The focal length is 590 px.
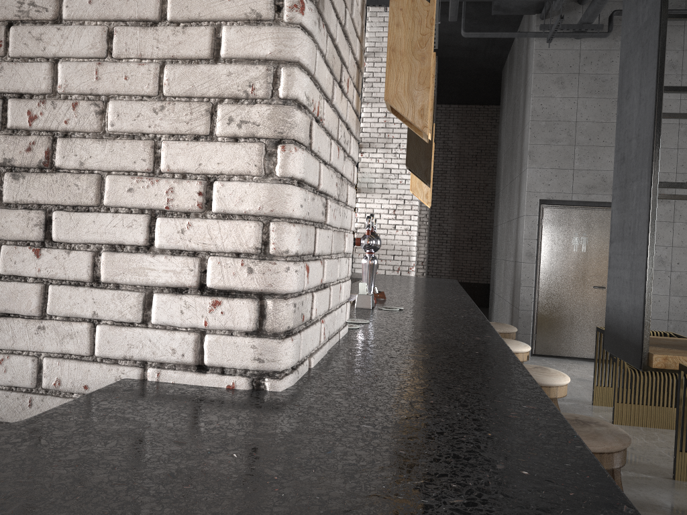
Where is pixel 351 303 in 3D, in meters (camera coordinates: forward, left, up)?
(2.60, -0.04, -0.25)

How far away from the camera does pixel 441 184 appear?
14.8 meters

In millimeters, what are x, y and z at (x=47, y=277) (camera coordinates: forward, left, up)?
(1106, 550, -61)

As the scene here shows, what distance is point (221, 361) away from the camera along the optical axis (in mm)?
1051

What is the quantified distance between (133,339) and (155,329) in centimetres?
5

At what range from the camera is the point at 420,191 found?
11.8 ft

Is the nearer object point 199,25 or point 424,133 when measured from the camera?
point 199,25

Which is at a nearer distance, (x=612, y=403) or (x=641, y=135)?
(x=641, y=135)

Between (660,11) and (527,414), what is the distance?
12.6 ft

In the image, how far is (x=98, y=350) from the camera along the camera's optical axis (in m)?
1.09

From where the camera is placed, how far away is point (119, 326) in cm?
108

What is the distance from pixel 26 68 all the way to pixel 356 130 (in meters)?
0.89

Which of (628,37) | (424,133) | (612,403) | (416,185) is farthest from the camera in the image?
(612,403)

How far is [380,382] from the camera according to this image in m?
1.16

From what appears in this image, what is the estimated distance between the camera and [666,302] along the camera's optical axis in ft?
24.8

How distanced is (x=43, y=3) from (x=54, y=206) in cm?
38

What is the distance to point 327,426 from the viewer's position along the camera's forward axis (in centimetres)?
86

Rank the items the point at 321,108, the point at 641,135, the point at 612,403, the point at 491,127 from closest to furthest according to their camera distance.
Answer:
the point at 321,108 → the point at 641,135 → the point at 612,403 → the point at 491,127

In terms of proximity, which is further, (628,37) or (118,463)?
(628,37)

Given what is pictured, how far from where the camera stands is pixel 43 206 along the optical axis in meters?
1.11

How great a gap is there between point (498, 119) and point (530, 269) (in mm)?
7758

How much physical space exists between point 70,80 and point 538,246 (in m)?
7.51

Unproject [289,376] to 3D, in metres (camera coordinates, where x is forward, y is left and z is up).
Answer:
(1.08, 0.10, -0.24)
